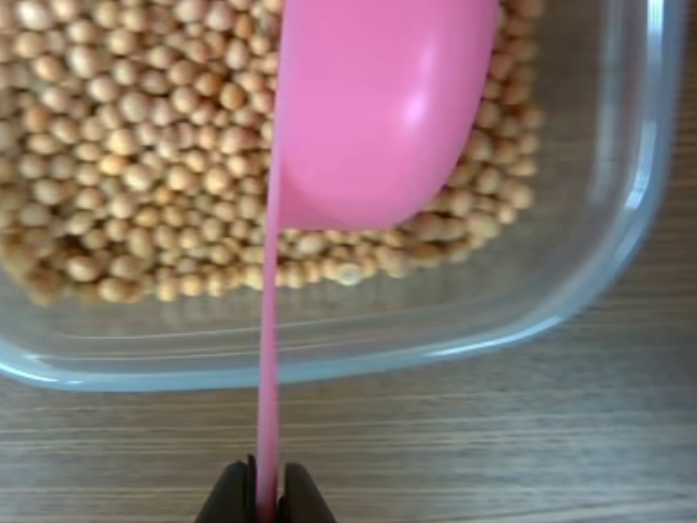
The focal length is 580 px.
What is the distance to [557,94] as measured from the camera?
140 millimetres

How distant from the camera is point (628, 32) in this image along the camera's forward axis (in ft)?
0.403

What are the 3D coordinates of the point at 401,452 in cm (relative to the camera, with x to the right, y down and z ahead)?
(1.9, 7.2, 21.8)

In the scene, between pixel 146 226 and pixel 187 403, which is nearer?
pixel 146 226

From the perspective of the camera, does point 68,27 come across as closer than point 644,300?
Yes

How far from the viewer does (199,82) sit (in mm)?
140

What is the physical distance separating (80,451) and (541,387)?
0.562 ft

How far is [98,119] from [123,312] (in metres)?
0.047

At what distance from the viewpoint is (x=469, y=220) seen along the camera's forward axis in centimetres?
15.3

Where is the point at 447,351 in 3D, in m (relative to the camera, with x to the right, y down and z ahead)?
(0.021, 0.020, 0.129)

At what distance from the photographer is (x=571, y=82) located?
0.136m

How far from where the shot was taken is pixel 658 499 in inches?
9.45

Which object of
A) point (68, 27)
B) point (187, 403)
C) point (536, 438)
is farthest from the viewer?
point (536, 438)

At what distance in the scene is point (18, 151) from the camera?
125 mm

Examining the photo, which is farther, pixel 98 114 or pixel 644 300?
pixel 644 300

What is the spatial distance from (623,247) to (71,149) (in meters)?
0.126

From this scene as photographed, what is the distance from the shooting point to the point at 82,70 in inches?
4.94

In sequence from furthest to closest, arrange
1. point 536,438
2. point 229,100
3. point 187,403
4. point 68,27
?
1. point 536,438
2. point 187,403
3. point 229,100
4. point 68,27

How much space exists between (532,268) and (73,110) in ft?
0.368

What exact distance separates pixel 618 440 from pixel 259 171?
17.3cm

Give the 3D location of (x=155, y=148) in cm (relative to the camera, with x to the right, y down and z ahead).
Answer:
(-4.9, -2.9, 14.1)

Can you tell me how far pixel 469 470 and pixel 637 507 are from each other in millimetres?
71

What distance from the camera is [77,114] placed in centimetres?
12.9
